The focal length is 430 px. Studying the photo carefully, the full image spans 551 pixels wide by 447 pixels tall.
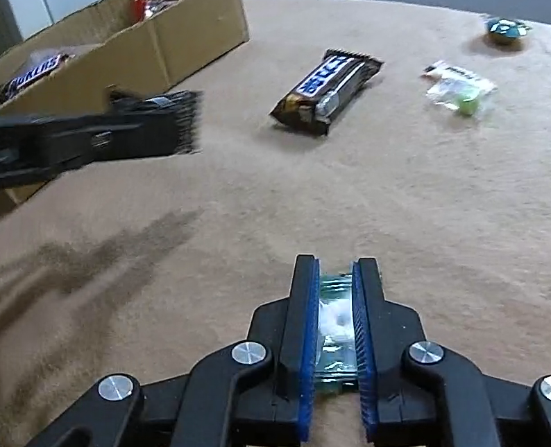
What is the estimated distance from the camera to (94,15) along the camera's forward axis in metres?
0.392

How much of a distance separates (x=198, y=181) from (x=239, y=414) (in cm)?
16.9

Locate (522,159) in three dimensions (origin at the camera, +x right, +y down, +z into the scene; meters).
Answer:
(0.123, -0.029, 0.187)

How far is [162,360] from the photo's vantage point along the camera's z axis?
6.13 inches

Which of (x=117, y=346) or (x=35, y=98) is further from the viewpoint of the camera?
(x=35, y=98)

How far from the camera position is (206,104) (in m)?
0.289

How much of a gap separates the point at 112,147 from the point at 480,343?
15.0cm

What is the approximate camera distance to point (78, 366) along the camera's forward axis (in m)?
0.160

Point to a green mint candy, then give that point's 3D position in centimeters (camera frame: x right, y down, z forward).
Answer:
(338,330), at (1.8, 3.2, 12.1)

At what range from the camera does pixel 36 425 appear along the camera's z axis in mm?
143

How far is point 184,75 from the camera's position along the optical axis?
322 mm

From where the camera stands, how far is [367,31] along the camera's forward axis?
1.067ft

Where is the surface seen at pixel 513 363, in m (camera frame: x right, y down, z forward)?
(0.077, 0.050, 0.122)

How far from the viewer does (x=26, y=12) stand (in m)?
0.340

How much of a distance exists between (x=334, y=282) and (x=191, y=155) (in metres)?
0.145

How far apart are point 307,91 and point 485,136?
4.07 inches

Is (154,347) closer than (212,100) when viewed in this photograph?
Yes

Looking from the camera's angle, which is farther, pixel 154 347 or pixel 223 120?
pixel 223 120

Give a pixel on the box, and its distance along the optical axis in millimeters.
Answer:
(161, 50), 293 millimeters
